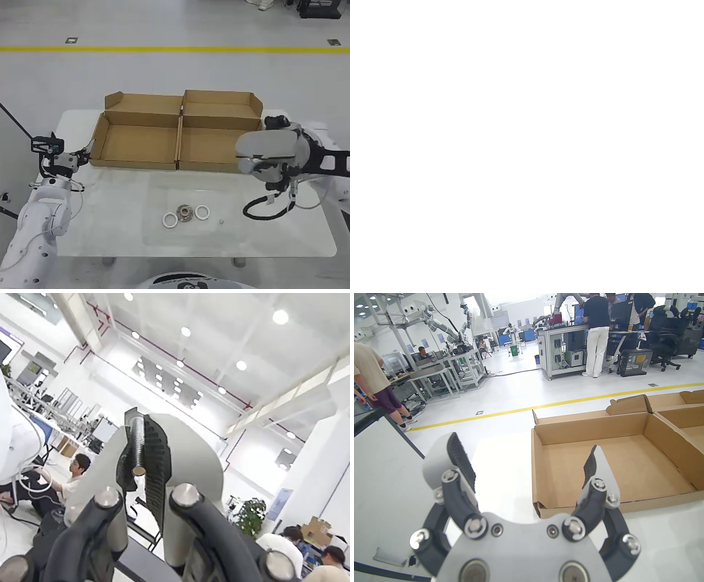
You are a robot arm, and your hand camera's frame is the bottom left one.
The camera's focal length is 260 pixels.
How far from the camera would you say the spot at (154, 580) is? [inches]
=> 40.0 inches
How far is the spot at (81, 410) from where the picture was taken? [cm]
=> 728.8 centimeters
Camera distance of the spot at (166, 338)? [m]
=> 7.462 meters
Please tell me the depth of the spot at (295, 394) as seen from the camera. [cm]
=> 576.6 centimeters
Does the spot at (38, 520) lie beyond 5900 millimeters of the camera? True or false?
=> false
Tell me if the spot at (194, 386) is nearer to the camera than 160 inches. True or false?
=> false
